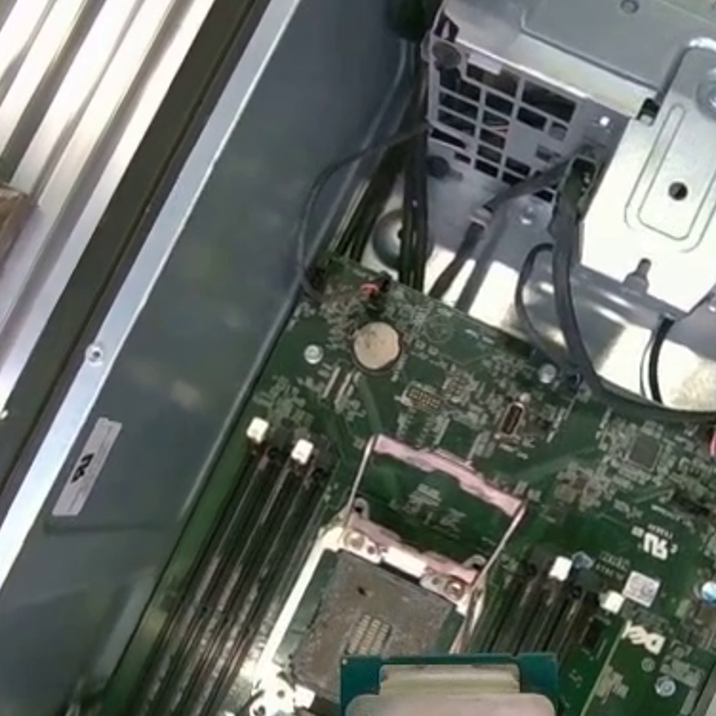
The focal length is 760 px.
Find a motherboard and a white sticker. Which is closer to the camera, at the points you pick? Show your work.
Motherboard: pixel (423, 490), depth ≈ 32.1 cm
White sticker: pixel (105, 440), depth ≈ 21.6 cm
Depths: 21.6 < 32.1
Closer: white sticker
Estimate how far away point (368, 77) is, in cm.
28.9
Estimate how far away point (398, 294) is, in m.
0.328
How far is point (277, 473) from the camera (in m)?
0.320
